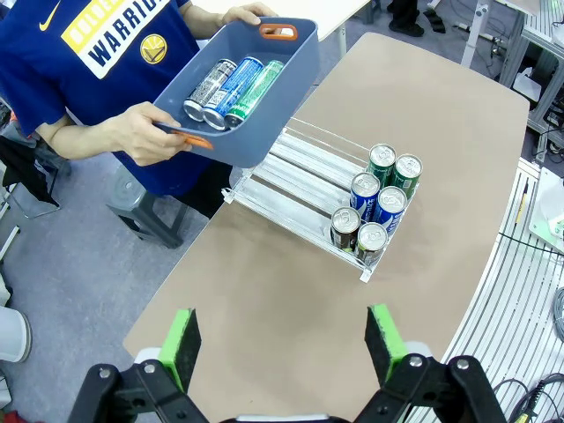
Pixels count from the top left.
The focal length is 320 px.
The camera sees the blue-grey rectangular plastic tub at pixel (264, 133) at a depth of 48.0 cm.
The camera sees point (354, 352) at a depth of 57.1 cm.
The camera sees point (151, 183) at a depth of 81.2 cm.
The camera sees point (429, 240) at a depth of 63.3 cm.
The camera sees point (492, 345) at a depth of 62.3 cm.
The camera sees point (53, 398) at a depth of 138.5 cm.
